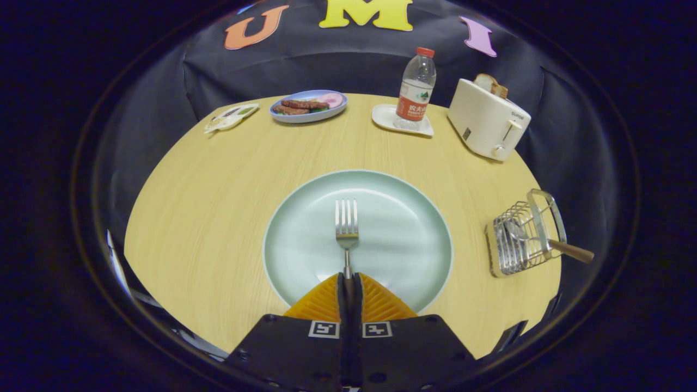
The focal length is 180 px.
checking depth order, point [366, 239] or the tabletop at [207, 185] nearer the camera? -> Point [366, 239].
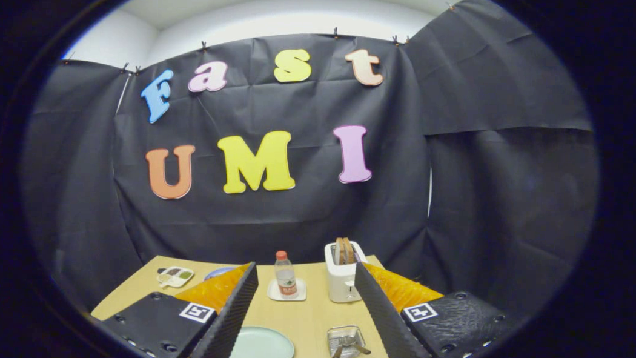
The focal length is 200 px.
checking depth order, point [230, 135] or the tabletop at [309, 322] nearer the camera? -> The tabletop at [309, 322].
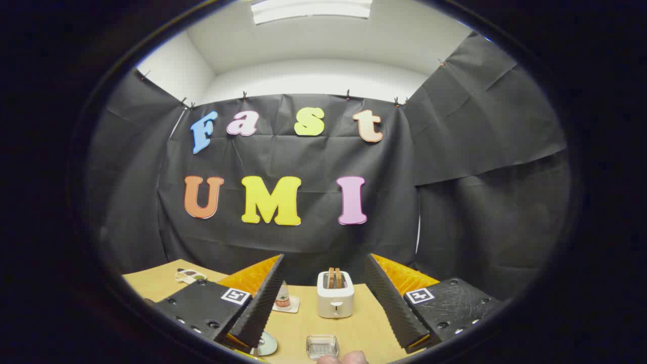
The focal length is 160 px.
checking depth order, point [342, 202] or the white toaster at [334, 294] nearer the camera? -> The white toaster at [334, 294].
